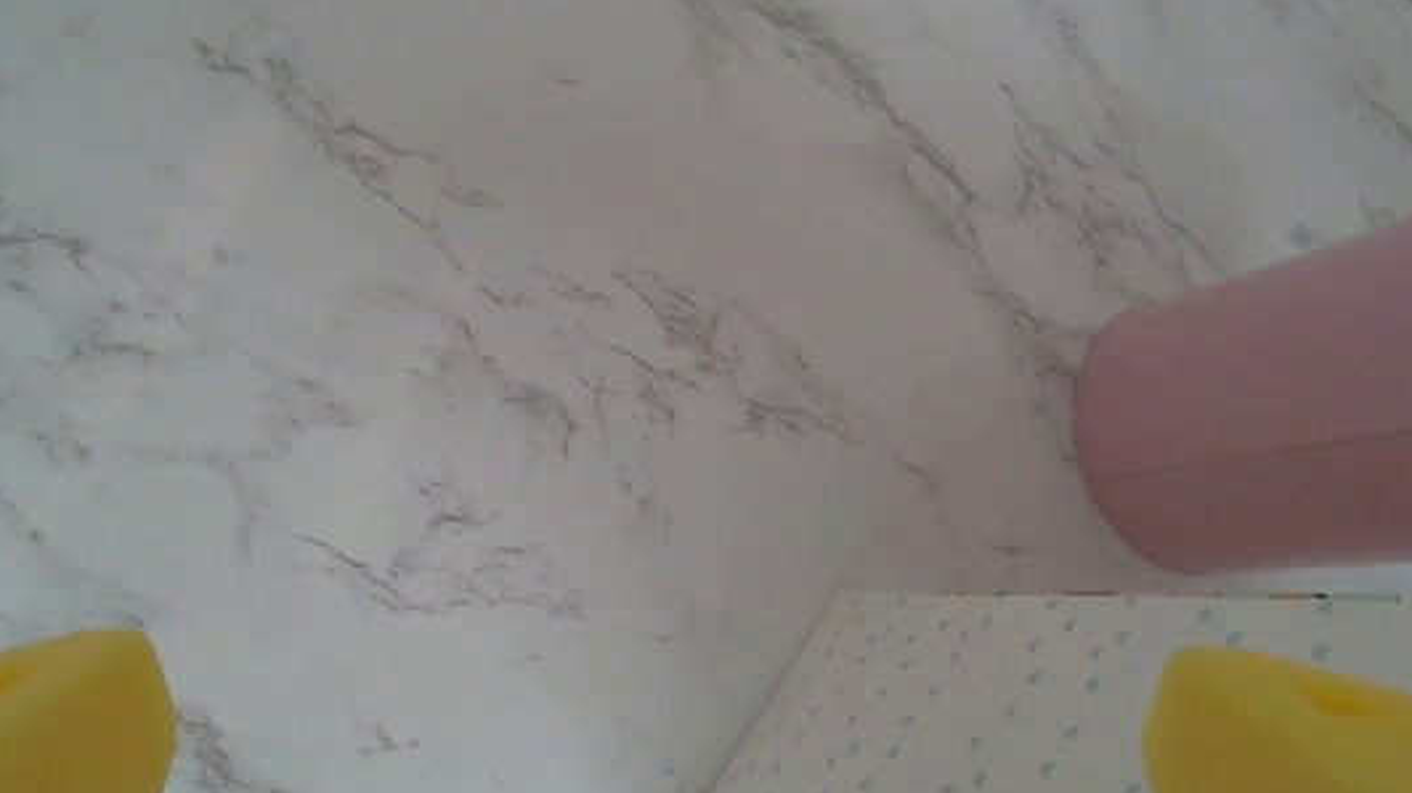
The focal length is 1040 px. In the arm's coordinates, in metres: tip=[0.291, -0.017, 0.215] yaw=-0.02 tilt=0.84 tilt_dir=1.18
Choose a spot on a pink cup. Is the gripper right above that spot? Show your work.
Pink cup: at (1299, 415)
Where the gripper would land: (381, 657)
Error right in the image ≈ 0.246 m
Error up in the image ≈ 0.072 m
Image right, in the arm's axes = (cos(yaw), sin(yaw)) = (cos(-0.02), sin(-0.02)) = (1.000, -0.020)
Image up, in the arm's axes = (-sin(yaw), cos(yaw)) = (0.020, 1.000)
Move = error right × image right + error up × image up = 0.246 × (1.000, -0.020) + 0.072 × (0.020, 1.000) = (0.247, 0.067) m
New position = tip + move = (0.291, -0.017) + (0.247, 0.067) = (0.538, 0.050) m
Length of the move = √(0.247² + 0.067²) = 0.256 m
Lined up (within 0.02 m)? 0.256 ≥ 0.02, so no
